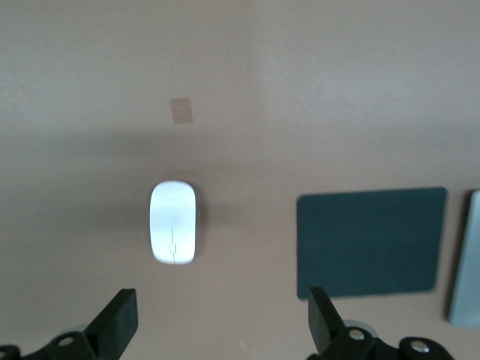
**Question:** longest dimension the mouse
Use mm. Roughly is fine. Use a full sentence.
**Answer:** The length of the mouse is about 114 mm.

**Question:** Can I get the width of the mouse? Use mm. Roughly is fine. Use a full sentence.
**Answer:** The true width of the mouse is 61 mm.

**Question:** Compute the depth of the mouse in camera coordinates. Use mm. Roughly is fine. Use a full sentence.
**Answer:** The camera is separated from the mouse by 381 mm.

